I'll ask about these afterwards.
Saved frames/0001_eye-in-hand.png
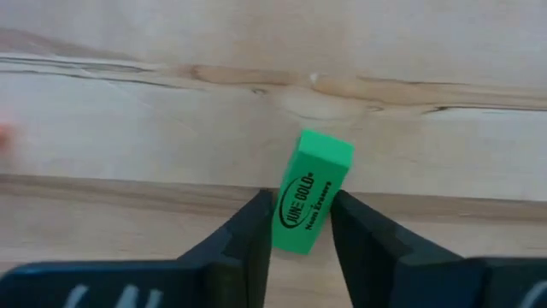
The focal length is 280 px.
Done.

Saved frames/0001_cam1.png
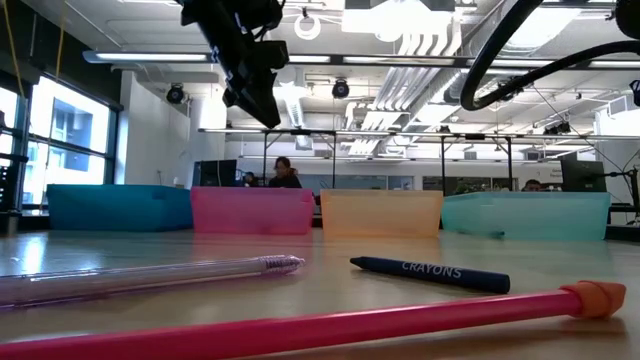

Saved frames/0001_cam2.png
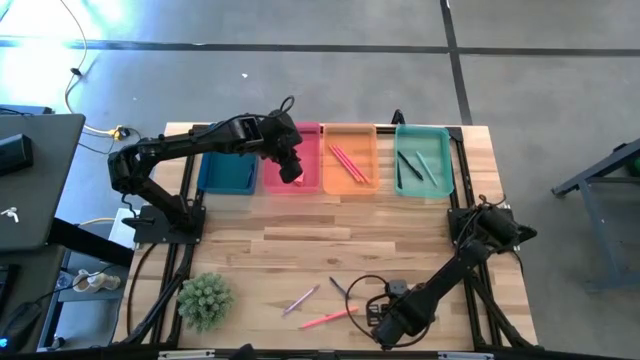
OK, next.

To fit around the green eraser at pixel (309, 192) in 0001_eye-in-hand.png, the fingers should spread 0.02 metres.
